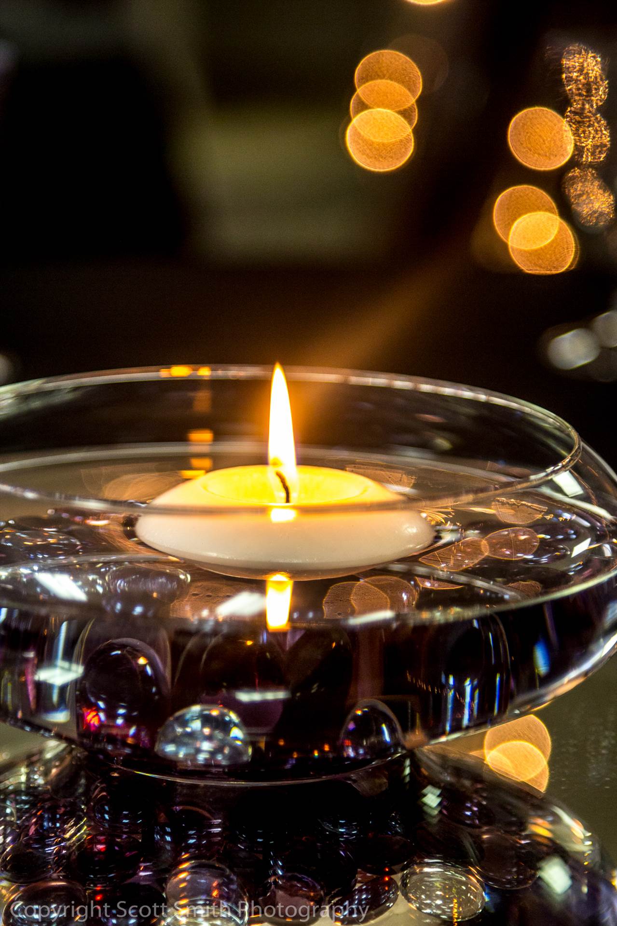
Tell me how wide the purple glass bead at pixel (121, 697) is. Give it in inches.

0.9 in

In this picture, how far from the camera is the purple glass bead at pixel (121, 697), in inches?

11.8 in

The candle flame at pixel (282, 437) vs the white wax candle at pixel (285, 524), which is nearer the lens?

the white wax candle

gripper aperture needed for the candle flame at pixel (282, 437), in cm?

0.6 cm

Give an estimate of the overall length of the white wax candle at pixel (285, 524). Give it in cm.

6.8 cm

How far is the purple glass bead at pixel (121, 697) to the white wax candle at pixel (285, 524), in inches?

2.1 in

